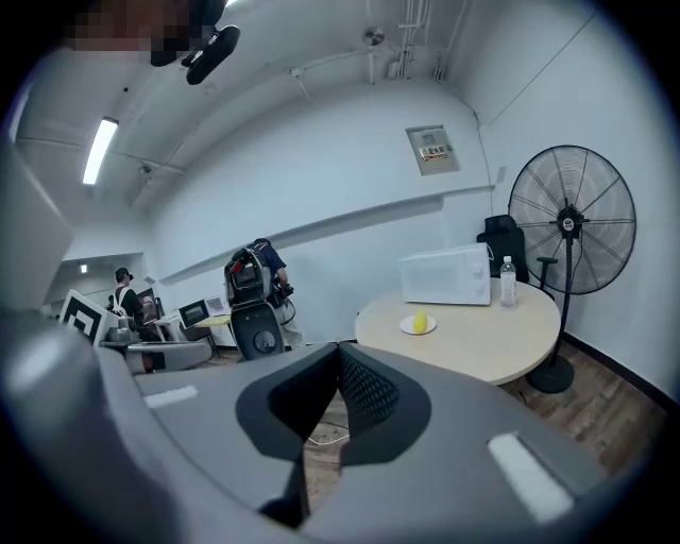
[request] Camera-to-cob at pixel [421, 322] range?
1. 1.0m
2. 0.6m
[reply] 2
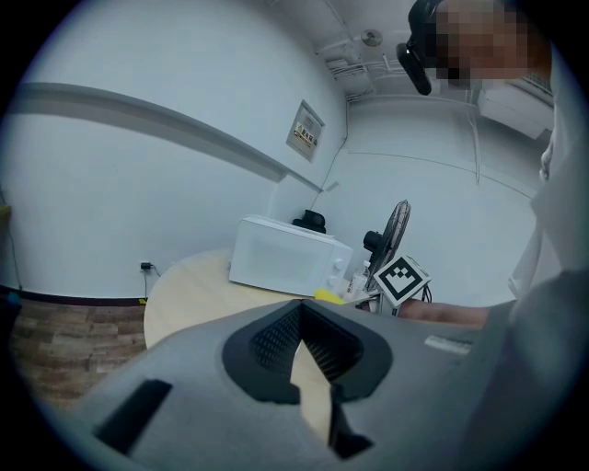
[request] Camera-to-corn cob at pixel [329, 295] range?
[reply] 0.3m.
